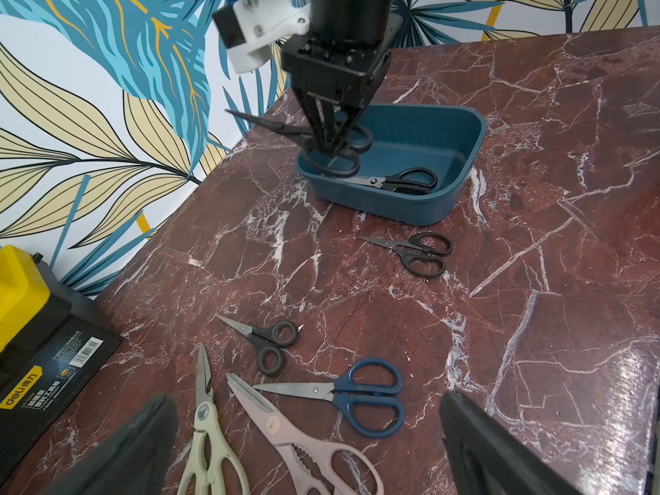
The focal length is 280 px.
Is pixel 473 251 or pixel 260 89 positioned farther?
pixel 260 89

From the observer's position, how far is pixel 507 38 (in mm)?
562

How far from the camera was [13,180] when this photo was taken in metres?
0.390

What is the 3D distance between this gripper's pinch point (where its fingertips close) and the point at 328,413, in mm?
223

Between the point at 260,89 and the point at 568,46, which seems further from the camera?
the point at 260,89

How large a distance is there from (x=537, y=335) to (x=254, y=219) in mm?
410

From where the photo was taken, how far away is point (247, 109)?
696mm

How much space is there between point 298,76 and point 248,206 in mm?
336

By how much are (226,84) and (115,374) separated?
1.959ft

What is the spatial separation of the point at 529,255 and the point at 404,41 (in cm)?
63.6

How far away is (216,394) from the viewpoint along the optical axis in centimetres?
33.0

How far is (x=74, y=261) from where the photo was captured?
1.566 feet

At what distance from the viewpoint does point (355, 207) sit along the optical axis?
416mm

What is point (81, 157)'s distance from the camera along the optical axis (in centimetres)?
45.0

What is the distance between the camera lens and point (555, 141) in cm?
39.7

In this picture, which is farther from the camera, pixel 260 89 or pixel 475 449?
pixel 260 89

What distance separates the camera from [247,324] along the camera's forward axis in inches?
14.63

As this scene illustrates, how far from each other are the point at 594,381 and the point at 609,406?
0.018m

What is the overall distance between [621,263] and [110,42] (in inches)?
30.00

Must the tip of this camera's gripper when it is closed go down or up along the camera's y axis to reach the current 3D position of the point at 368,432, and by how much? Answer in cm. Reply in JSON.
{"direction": "down", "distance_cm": 11.3}

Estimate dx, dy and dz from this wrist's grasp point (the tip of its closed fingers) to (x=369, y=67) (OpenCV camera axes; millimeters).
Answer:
(35, -168, 100)

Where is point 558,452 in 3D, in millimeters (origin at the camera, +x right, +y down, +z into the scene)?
(177, 150, 233)

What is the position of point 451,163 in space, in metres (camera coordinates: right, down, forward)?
(0.176, -0.116, 0.424)

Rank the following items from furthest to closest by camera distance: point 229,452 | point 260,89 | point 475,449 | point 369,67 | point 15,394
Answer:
1. point 260,89
2. point 15,394
3. point 229,452
4. point 369,67
5. point 475,449

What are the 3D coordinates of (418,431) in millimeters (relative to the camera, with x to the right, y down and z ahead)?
(80, 157, 262)

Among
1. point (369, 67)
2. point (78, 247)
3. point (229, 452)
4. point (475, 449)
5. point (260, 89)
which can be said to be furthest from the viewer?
point (260, 89)

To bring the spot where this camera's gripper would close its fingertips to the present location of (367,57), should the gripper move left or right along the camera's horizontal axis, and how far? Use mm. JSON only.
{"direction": "right", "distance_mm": 34}
